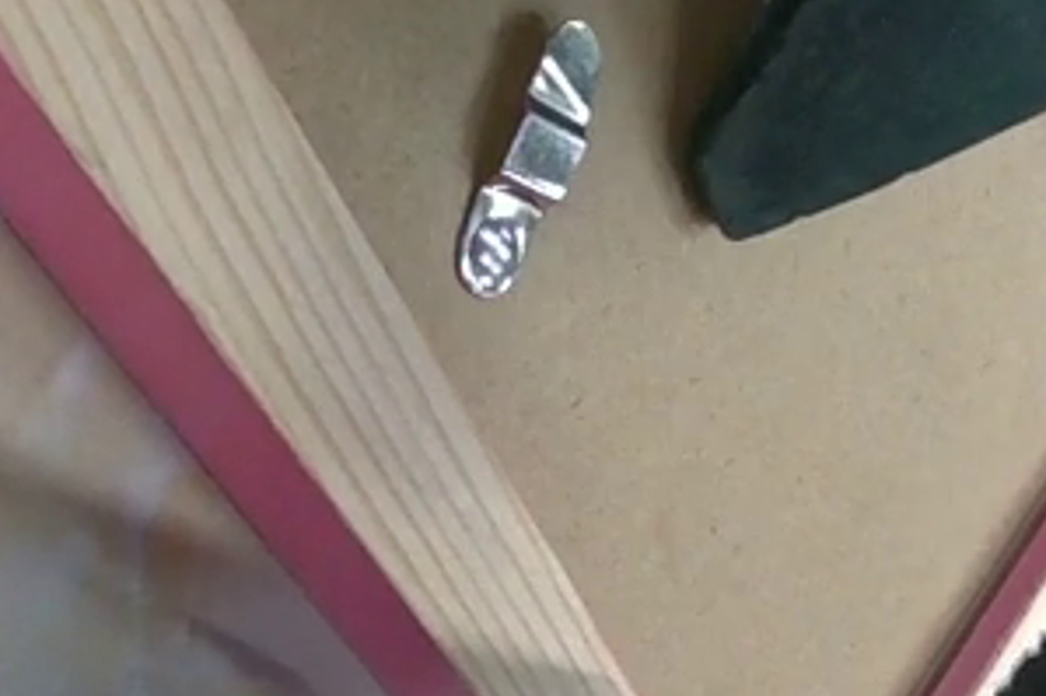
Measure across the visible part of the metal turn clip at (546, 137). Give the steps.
Real size ≈ 2.5 cm
Edge pixels: (472, 293), (593, 40)
Size in the image = √((593 - 472)² + (293 - 40)²) = 280 px
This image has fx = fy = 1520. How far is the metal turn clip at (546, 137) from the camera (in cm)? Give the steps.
Depth = focal length × real size / size in the image = 1520 × 2.5 / 280 = 13.6 cm
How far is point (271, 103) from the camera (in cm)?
10.2
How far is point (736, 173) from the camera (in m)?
0.15
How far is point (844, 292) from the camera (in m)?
0.18
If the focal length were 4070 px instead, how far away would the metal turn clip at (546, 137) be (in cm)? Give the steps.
Depth = focal length × real size / size in the image = 4070 × 2.5 / 280 = 36.3 cm
